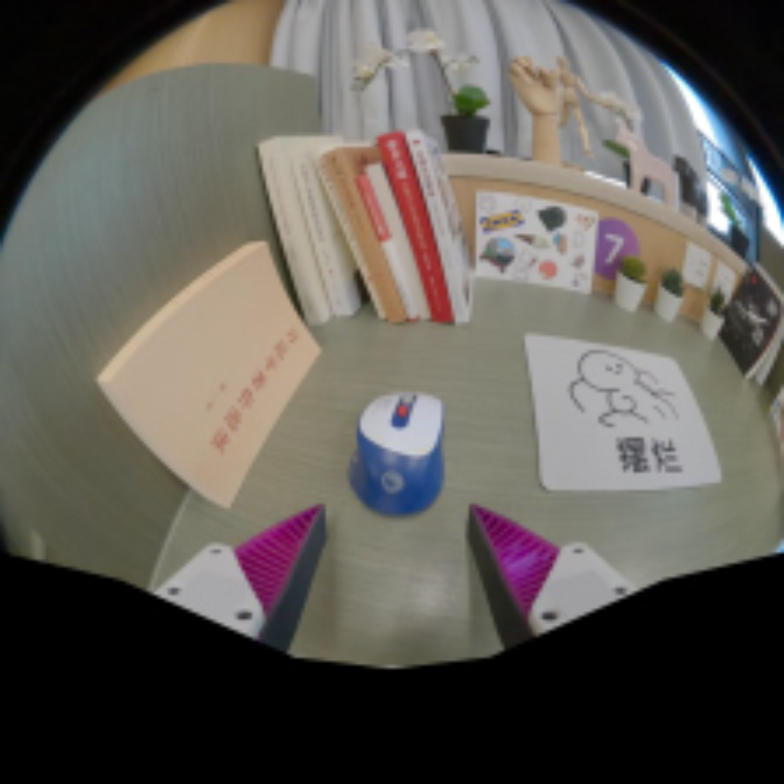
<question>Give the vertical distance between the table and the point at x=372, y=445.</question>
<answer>It's 0.039 m up.</answer>
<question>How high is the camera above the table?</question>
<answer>The camera is at 0.213 m.</answer>
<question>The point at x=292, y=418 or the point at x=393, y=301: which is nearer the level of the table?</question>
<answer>It's the point at x=292, y=418.</answer>
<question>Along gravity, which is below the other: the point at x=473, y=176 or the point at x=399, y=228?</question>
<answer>The point at x=399, y=228 is lower.</answer>
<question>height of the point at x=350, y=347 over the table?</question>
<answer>It's 0.000 m up.</answer>
